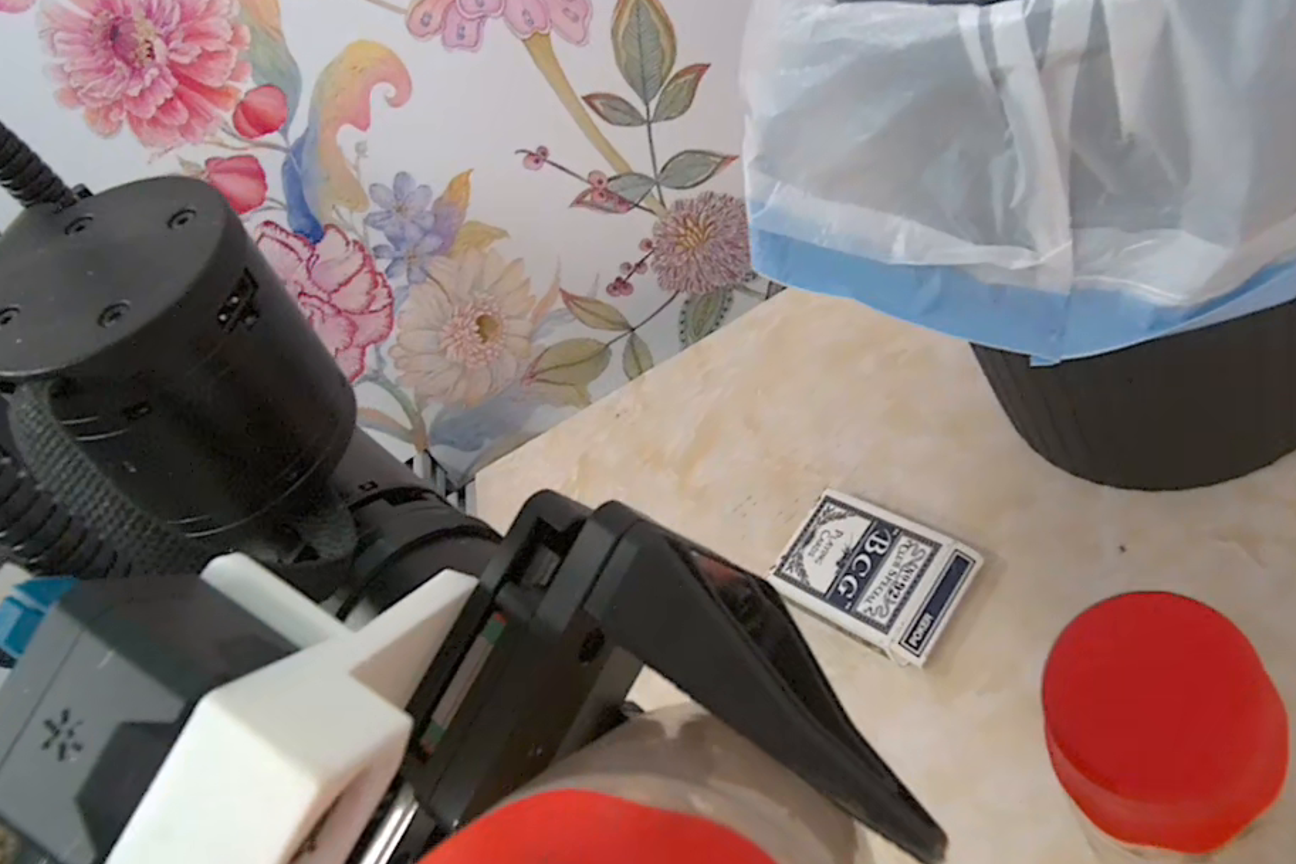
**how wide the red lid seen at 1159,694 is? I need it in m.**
About 0.067 metres

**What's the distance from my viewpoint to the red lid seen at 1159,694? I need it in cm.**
About 28.9 centimetres

